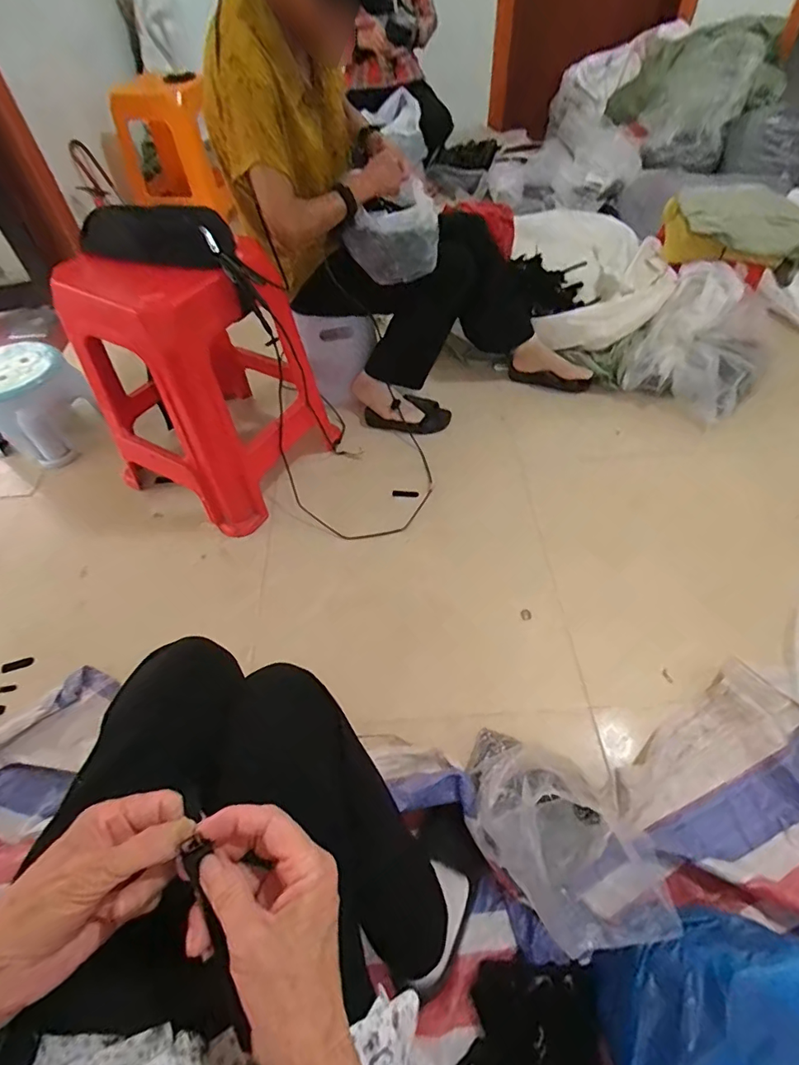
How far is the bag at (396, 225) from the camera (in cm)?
110.5
